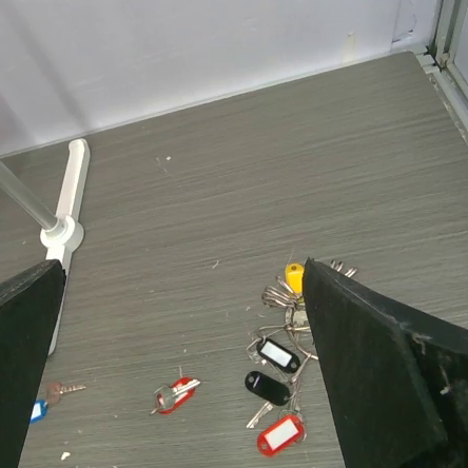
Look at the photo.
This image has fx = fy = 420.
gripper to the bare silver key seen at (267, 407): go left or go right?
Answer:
right
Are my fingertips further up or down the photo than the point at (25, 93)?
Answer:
down
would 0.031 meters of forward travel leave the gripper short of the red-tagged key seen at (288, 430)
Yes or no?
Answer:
no
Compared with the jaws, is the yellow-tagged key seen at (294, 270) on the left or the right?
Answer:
right
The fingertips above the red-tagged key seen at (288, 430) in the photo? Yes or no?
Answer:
yes
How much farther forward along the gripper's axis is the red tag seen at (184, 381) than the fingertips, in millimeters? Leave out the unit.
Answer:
72
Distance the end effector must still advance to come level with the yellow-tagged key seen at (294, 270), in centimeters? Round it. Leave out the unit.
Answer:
18
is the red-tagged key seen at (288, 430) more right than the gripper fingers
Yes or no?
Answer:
yes
